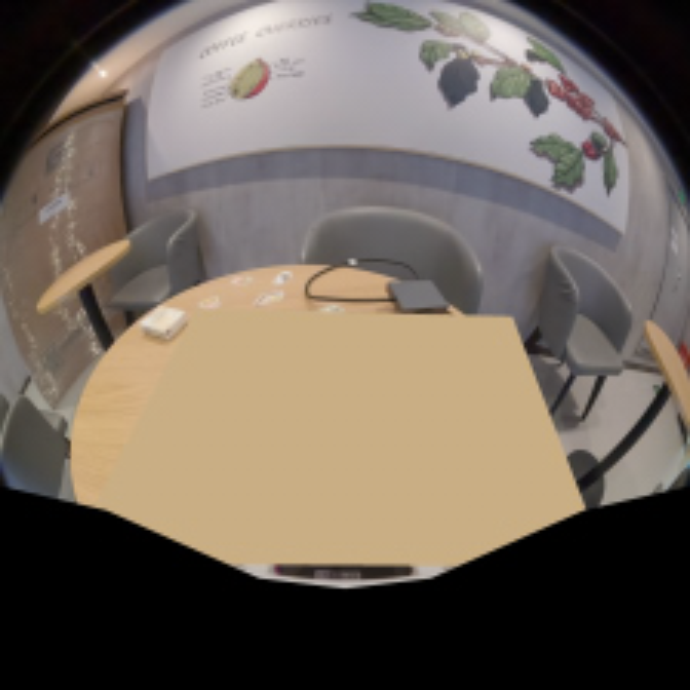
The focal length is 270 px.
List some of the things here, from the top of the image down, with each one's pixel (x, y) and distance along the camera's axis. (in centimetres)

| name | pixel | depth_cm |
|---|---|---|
| gray chair | [426, 244] | 99.9 |
| gray chair | [161, 263] | 142.9 |
| dark gray tablet | [417, 297] | 33.8 |
| white box | [161, 321] | 30.9 |

